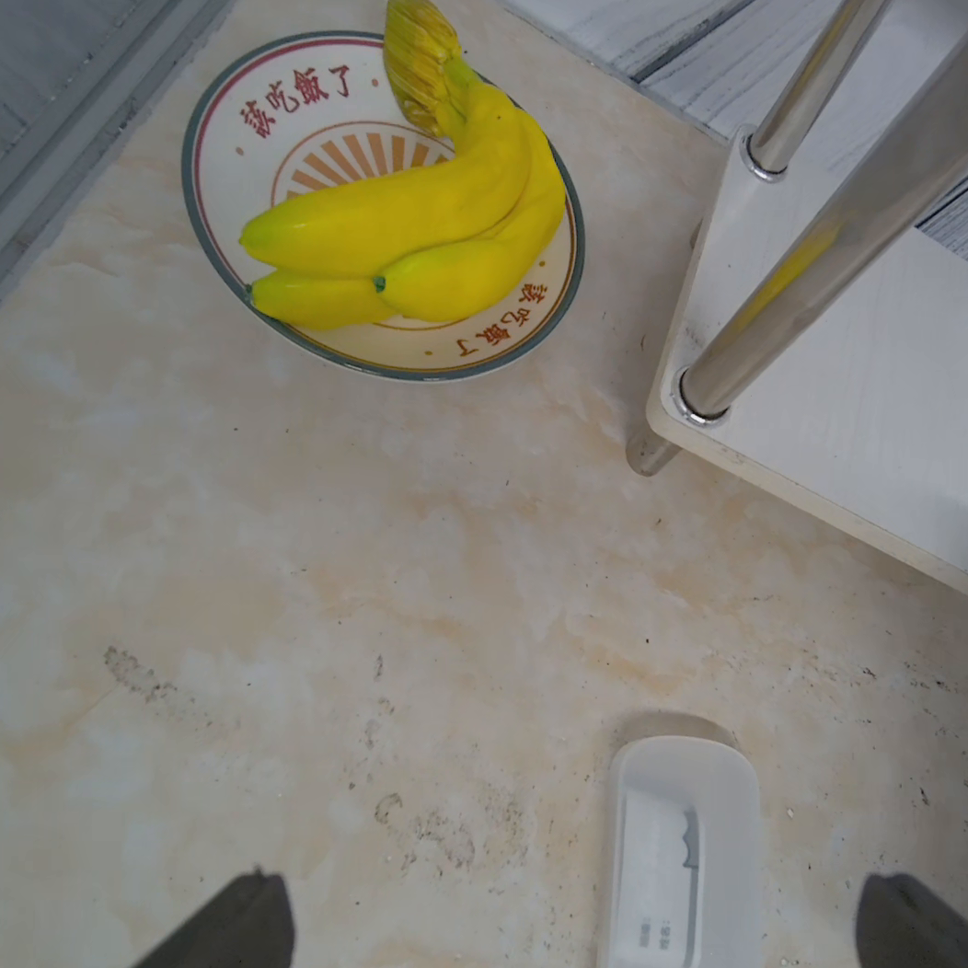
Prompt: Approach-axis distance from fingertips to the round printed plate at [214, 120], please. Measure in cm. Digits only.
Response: 29.3

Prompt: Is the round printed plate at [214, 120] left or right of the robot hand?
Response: left

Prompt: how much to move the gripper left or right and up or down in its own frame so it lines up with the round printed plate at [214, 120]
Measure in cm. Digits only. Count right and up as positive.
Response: [-16.5, 12.4]

